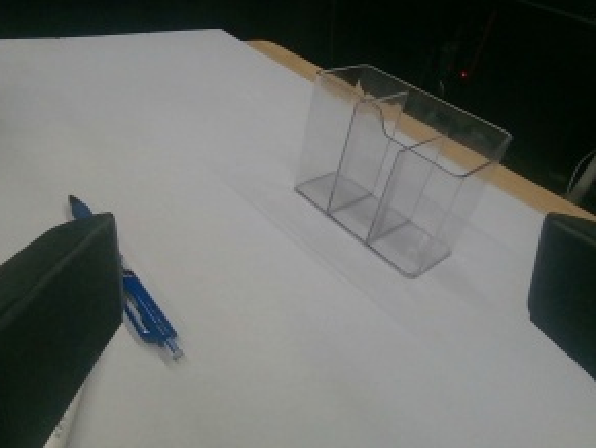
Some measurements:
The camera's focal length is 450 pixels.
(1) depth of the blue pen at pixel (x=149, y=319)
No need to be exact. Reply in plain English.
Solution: Around 0.24 m.
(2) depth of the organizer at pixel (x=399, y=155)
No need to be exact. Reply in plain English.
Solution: Around 0.28 m.
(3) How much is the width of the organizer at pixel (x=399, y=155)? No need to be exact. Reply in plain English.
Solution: Something like 0.13 m.
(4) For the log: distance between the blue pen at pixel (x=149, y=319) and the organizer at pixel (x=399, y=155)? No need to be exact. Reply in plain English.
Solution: Roughly 0.18 m.
